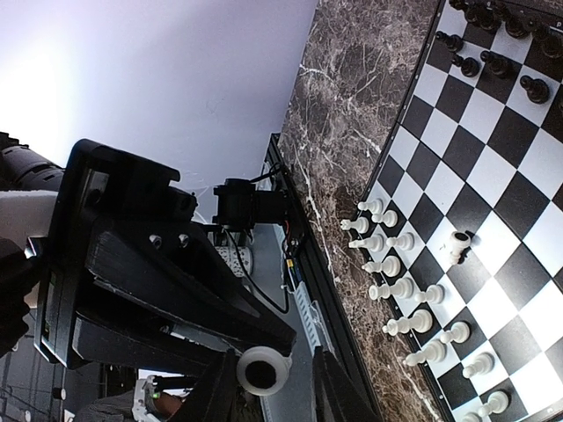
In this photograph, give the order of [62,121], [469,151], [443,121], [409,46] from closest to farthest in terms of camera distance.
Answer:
[469,151] → [443,121] → [409,46] → [62,121]

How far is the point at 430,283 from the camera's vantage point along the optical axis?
219mm

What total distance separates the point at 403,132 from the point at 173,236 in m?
0.227

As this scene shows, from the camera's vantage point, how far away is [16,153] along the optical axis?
0.137 meters

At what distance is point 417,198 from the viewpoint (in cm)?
24.0

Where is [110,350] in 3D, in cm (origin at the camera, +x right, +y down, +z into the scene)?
(-6.1, 5.2, 9.4)

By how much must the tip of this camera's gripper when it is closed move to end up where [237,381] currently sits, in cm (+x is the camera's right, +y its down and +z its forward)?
(-1.3, 0.9, 0.2)

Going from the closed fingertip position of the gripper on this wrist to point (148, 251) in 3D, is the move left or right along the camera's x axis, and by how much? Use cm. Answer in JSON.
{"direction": "left", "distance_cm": 4.2}

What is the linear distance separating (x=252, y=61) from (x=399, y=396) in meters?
0.615

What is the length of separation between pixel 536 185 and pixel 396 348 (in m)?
0.212

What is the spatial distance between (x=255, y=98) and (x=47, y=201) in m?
0.592

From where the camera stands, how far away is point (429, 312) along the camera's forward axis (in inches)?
8.45

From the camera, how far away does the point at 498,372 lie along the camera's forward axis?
5.64 inches

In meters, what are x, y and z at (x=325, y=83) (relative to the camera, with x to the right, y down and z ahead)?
(0.082, -0.203, 0.446)

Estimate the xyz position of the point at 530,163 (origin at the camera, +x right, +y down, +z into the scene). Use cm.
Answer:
(15.8, -3.0, 13.7)

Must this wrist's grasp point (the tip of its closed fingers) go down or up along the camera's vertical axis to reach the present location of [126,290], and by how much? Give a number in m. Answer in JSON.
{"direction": "up", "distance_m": 0.025}

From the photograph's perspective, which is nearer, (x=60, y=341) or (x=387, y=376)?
(x=60, y=341)

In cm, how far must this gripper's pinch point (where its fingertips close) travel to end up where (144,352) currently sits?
4.7

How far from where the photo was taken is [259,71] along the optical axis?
23.08 inches

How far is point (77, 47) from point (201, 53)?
0.866 ft

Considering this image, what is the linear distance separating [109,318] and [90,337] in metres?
0.012

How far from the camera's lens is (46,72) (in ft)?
1.543

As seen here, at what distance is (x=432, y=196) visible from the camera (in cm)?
22.3

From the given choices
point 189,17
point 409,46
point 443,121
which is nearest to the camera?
point 443,121

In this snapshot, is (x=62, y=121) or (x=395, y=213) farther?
(x=62, y=121)

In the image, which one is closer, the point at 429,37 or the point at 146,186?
the point at 146,186

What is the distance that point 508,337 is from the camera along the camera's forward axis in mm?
142
